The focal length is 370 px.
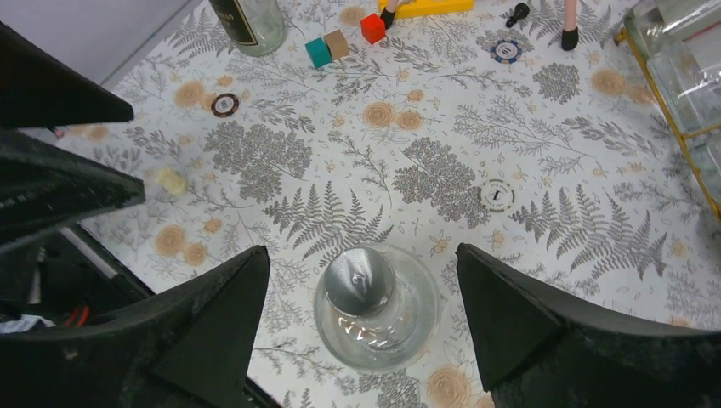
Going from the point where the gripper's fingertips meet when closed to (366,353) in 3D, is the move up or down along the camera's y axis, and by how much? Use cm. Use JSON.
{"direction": "down", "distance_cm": 7.5}

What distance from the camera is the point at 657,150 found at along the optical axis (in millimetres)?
413

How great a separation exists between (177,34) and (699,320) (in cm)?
75.9

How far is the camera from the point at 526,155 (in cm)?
43.0

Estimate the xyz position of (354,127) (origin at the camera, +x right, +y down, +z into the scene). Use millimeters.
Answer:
(-12, -103, 472)

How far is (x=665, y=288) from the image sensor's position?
36.1 centimetres

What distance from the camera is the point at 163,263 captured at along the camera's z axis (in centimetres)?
43.6

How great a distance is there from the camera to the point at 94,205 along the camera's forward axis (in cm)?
19.0

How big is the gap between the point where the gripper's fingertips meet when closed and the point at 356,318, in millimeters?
33

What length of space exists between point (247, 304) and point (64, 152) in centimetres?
13.0

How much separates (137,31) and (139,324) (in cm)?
74.5

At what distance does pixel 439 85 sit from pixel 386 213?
19.1 centimetres

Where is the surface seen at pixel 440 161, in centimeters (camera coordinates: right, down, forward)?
(9.2, -5.5, 44.0)

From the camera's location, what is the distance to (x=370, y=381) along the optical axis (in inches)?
14.29

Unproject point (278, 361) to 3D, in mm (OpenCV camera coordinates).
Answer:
(-89, 159, 380)

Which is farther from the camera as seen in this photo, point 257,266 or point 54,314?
point 54,314

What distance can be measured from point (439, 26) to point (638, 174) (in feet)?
1.040

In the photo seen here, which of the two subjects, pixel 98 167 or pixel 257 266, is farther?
pixel 98 167

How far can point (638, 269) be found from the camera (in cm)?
37.0

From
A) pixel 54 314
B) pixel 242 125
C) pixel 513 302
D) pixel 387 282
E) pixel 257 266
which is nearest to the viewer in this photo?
pixel 513 302

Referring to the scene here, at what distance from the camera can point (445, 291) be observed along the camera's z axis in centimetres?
38.6

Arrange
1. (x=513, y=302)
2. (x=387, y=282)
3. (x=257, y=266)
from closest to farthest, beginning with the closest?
(x=513, y=302) < (x=257, y=266) < (x=387, y=282)

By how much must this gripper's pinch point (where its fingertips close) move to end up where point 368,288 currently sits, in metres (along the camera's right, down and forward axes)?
(0.003, 0.018, 0.015)

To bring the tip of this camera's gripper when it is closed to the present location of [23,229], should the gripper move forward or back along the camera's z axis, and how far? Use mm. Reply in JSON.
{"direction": "forward", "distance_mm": 28}

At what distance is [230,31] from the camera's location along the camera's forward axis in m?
0.496

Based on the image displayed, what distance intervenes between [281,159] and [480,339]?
0.391 m

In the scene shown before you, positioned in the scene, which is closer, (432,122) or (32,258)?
(32,258)
